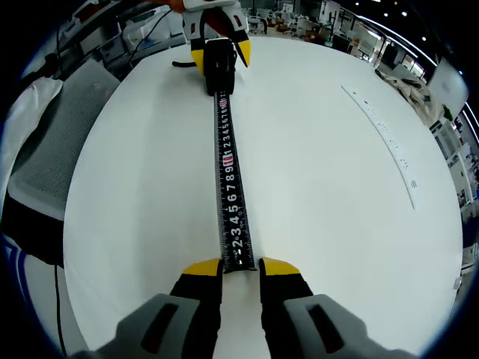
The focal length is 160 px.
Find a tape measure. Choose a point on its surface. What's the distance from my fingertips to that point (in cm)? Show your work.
Where the fingertips would meet: pixel (247, 256), depth ≈ 12.5 cm
Tape measure: pixel (236, 250), depth ≈ 11.6 cm
Forward = object depth - fingertip depth = 11.6 - 12.5 = -0.9 cm
Right of the fingertips ≈ -0.8 cm
Down from the fingertips ≈ -1.1 cm
Straight-line distance = √(forward² + right² + down²) = √((-0.9)² + (-0.8)² + (-1.1)²) = 1.6 cm
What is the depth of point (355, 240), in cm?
13.0
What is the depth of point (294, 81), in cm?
24.7
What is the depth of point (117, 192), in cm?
15.2
